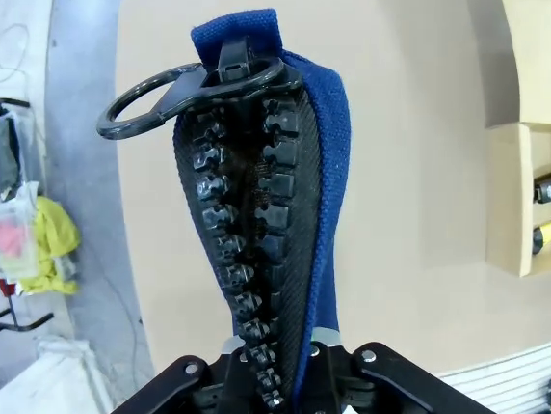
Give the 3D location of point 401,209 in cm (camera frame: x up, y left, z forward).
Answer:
(-0.3, -15.7, 41.9)

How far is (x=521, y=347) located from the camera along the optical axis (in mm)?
432

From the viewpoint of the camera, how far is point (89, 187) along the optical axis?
1339mm

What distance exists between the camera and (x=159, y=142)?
41.9 centimetres

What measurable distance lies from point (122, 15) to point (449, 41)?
1.470 feet

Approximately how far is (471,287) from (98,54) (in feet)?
5.01

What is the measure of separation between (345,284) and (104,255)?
125.8cm

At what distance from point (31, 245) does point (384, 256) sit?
4.579ft

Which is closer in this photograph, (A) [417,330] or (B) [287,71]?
(B) [287,71]

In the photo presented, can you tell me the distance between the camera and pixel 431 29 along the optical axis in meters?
0.39

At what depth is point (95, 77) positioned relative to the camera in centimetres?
127.6

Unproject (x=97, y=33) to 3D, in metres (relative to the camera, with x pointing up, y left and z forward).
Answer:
(0.751, 0.768, 1.246)

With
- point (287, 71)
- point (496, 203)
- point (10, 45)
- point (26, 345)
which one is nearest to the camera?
point (287, 71)

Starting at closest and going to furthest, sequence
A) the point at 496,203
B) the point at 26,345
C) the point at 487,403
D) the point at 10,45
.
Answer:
the point at 496,203 < the point at 487,403 < the point at 10,45 < the point at 26,345

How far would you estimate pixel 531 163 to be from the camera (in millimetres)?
323

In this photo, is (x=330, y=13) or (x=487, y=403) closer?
(x=330, y=13)

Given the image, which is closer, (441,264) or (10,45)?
(441,264)

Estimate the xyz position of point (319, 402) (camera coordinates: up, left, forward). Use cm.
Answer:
(-5.1, -1.1, 8.1)

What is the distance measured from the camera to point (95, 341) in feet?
4.68

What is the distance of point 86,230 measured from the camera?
136.4cm

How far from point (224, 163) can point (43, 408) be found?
1.53m

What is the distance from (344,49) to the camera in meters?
0.40

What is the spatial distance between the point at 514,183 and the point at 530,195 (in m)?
0.03
